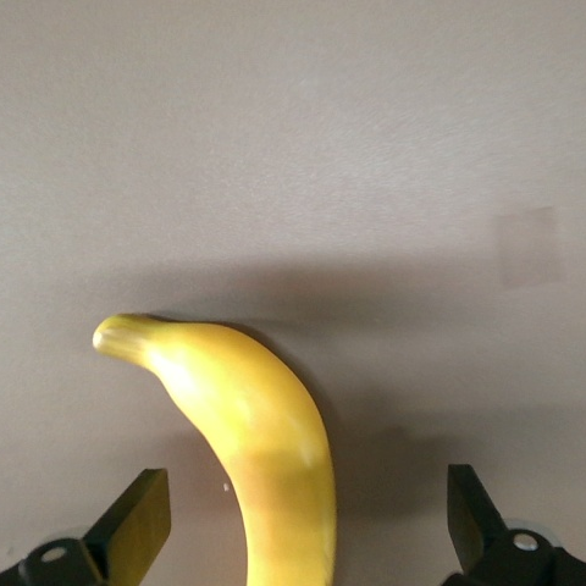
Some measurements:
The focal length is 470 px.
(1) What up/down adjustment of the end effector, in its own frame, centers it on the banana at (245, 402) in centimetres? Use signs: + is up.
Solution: 2.7
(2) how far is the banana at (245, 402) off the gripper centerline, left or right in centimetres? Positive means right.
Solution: -2.2
